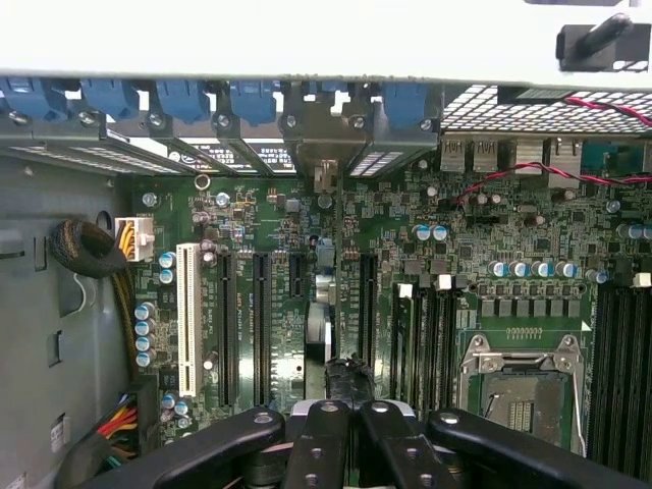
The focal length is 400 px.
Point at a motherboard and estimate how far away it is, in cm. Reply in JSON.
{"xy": [463, 297], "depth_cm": 23.7}
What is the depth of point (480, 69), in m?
0.082
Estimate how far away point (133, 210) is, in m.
0.229
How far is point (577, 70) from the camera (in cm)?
8.3
